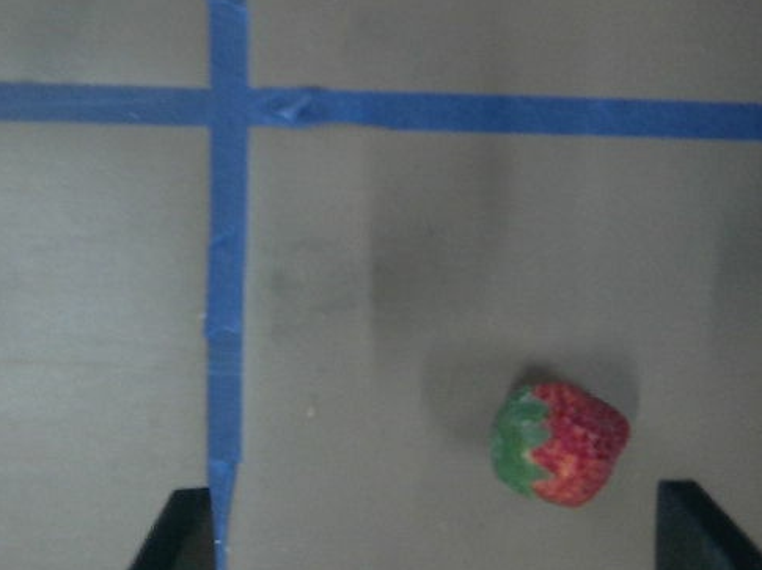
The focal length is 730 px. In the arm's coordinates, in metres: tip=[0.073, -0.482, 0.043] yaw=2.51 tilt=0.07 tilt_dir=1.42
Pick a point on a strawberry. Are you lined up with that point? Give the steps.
Strawberry: pixel (558, 440)
Where the gripper would land: (413, 415)
Offset right in the picture ~ 0.035 m
Offset up in the picture ~ 0.002 m
Picture right, in the arm's axes = (cos(yaw), sin(yaw)) = (cos(2.51), sin(2.51)) = (-0.807, 0.590)
Picture up, in the arm's axes = (-sin(yaw), cos(yaw)) = (-0.590, -0.807)
Move = offset right * picture right + offset up * picture up = 0.035 * (-0.807, 0.590) + 0.002 * (-0.590, -0.807) = (-0.029, 0.019) m
New position = tip + move = (0.073, -0.482) + (-0.029, 0.019) = (0.044, -0.463) m
Distance to move = sqrt((-0.029)**2 + 0.019**2) = 0.035 m
Lined up (within 0.02 m)? 0.035 >= 0.02, so no
